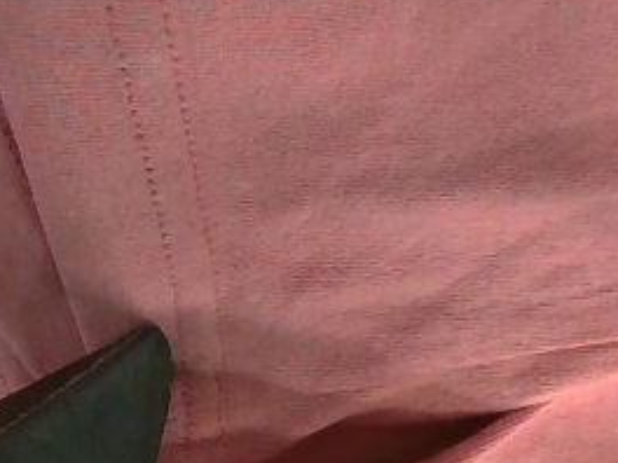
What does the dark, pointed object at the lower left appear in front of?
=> The pinkish-red fabric
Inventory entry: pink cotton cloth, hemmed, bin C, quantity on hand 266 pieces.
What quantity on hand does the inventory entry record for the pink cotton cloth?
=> 266 pieces
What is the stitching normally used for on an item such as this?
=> Stitching is normally used to hold layers of fabric together or to secure a hem.
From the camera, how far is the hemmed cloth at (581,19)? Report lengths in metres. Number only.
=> 0.121
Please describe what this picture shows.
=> The picture shows a close-up of pinkish-red fabric with two lines of stitching and some folds, with a dark greenish pointed object at the lower left.
